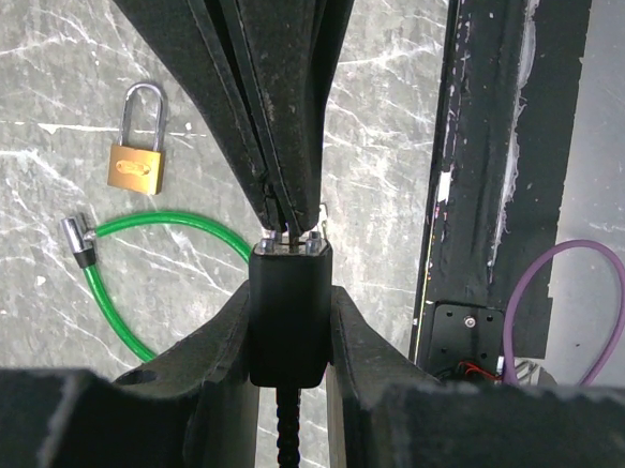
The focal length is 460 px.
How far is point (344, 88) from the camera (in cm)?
46.3
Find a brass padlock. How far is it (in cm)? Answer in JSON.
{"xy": [134, 166], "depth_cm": 49.1}
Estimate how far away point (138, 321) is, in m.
0.53
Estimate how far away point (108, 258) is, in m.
0.53
